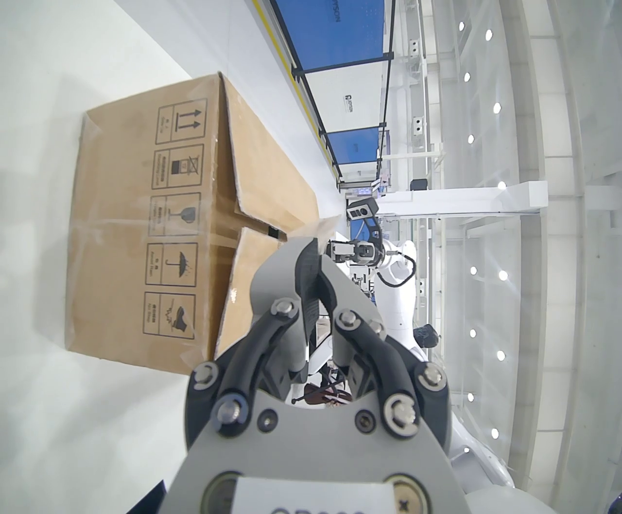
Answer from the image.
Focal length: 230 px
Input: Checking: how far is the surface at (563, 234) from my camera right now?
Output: 375.1 cm.
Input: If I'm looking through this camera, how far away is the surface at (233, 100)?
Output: 18.7 cm.
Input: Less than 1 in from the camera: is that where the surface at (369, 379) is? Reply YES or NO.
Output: NO.
